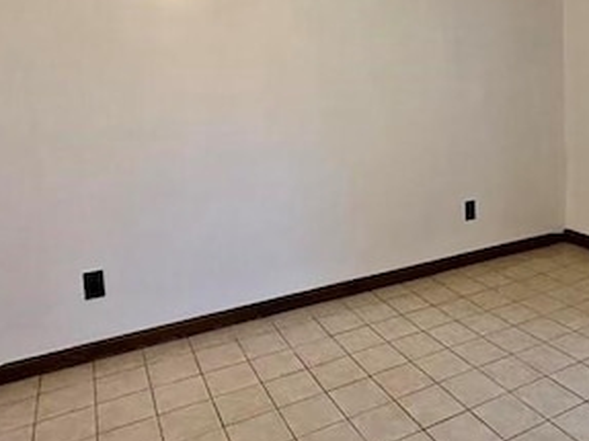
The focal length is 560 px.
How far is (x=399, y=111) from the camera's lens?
10.3ft

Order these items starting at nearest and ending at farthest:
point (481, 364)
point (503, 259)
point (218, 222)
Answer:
point (481, 364) < point (218, 222) < point (503, 259)

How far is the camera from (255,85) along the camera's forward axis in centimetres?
282

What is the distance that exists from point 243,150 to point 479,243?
169cm

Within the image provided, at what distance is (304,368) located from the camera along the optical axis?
2.60 meters

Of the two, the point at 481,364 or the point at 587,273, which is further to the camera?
the point at 587,273

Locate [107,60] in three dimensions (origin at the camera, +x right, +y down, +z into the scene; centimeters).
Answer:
(-81, -73, 256)

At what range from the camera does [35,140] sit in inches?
101

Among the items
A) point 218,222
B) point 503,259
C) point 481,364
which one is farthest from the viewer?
point 503,259

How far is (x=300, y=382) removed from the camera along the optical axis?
250 cm

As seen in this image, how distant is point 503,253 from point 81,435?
2.57 meters

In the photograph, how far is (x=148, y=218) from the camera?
2.80 m

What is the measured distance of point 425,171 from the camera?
330cm

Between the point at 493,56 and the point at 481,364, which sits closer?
the point at 481,364

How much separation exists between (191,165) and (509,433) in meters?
1.79

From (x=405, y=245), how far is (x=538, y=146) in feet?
3.96

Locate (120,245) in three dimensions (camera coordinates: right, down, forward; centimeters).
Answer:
(-76, 8, 278)

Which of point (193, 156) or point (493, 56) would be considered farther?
point (493, 56)

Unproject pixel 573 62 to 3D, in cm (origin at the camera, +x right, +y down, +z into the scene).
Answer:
(191, -107, 344)

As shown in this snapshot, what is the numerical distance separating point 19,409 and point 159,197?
3.16ft

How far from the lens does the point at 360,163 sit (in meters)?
3.13

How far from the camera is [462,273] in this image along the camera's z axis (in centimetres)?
344

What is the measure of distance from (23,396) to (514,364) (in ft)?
6.67
